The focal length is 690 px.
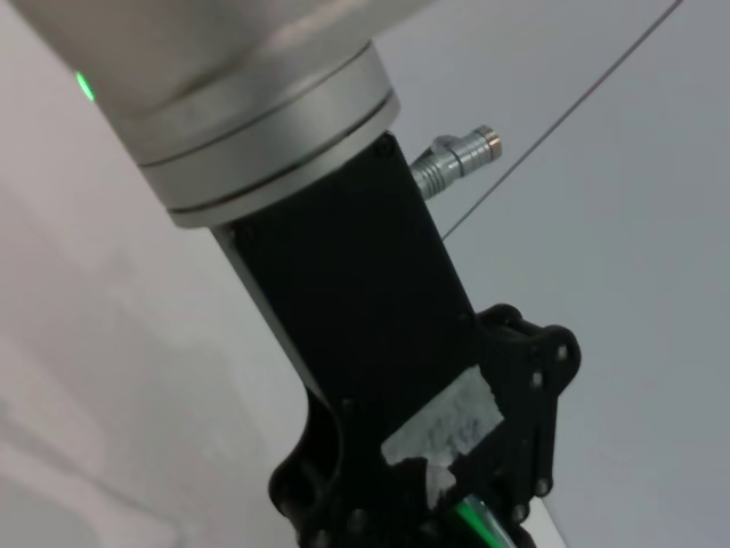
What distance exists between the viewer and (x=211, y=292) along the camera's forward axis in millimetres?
302

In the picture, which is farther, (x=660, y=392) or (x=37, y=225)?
(x=660, y=392)

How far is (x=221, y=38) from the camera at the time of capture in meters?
0.097

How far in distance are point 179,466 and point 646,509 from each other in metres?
0.266

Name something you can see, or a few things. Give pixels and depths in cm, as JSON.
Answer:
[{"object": "green strip", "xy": [473, 522], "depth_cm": 14.1}]

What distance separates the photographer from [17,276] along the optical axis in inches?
9.59

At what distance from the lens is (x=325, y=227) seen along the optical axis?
0.116 meters

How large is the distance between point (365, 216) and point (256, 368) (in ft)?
0.652

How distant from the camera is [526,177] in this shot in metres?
0.455

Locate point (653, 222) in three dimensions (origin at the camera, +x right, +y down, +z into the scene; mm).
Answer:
(161, -31, 399)

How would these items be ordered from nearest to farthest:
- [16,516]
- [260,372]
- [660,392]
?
[16,516] < [260,372] < [660,392]

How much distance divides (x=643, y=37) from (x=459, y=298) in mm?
356

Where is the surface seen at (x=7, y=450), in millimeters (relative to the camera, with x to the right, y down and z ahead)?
(-112, 54, 215)

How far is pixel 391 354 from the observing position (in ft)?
0.420

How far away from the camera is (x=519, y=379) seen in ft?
0.461

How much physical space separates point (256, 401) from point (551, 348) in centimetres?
18.1

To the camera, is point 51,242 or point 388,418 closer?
point 388,418

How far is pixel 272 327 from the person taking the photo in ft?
0.404
